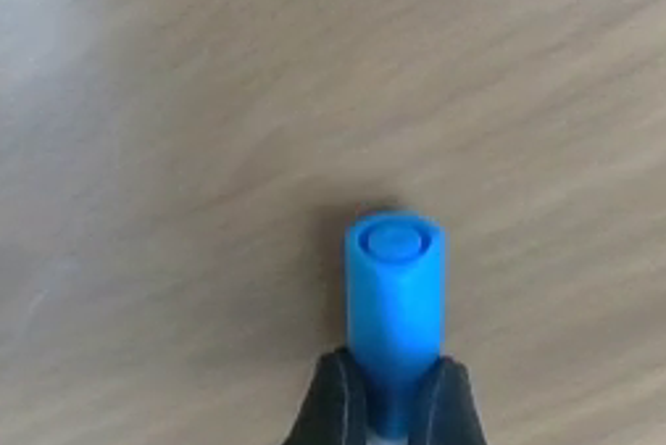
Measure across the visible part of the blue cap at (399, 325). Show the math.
Real size: about 1.2 cm
Opposite edges: (348, 325), (443, 325)
Size in the image = 443 - 348 = 95 px
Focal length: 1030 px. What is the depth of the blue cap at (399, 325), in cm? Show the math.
Depth = focal length * real size / size in the image = 1030 * 1.2 / 95 = 13.0 cm
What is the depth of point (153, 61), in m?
0.120
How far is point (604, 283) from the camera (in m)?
0.158
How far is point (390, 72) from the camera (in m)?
0.126
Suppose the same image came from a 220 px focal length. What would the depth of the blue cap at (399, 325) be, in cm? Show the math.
Depth = focal length * real size / size in the image = 220 * 1.2 / 95 = 2.8 cm
